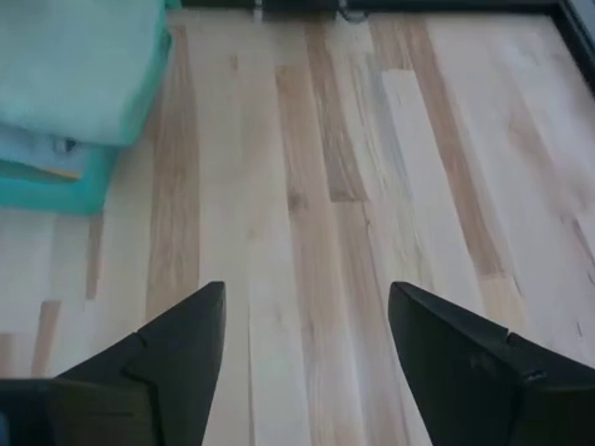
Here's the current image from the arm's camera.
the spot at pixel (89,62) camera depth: 33.3 cm
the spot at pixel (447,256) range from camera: 40.6 cm
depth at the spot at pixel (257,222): 39.5 cm
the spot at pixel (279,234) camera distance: 39.2 cm
